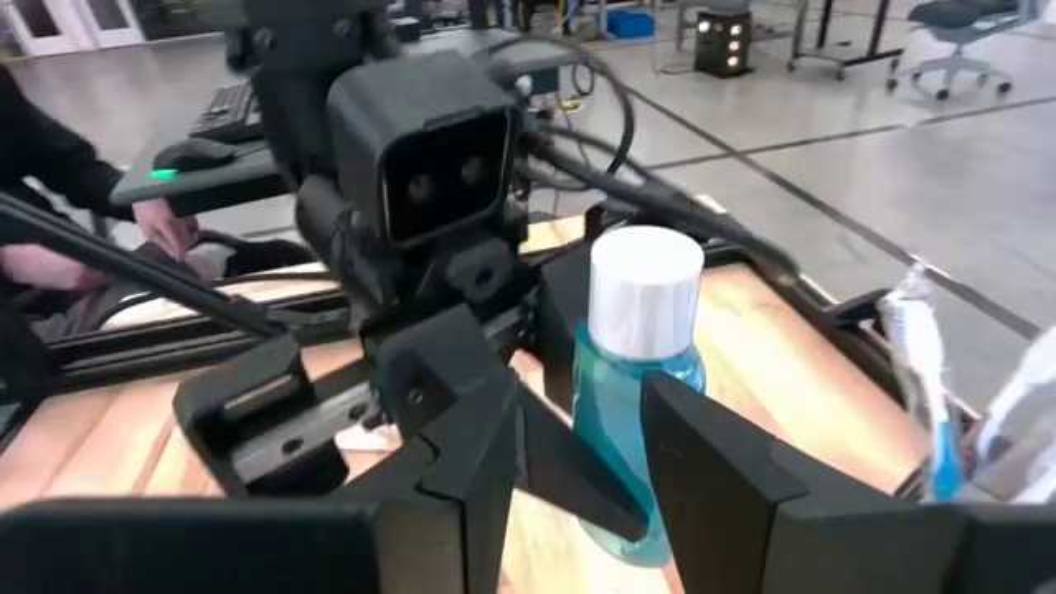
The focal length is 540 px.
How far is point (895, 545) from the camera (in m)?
0.041
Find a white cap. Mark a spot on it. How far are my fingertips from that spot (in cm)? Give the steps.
Where the fingertips would meet: pixel (580, 389), depth ≈ 10.9 cm
White cap: pixel (647, 261), depth ≈ 10.7 cm
Ahead = object depth − fingertip depth = 10.7 − 10.9 = -0.2 cm
Right of the fingertips ≈ 1.3 cm
Down from the fingertips ≈ -2.6 cm
Total distance = √(ahead² + right² + down²) = √((-0.2)² + 1.3² + (-2.6)²) = 2.9 cm
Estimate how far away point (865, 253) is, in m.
2.122
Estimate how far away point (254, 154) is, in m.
0.852
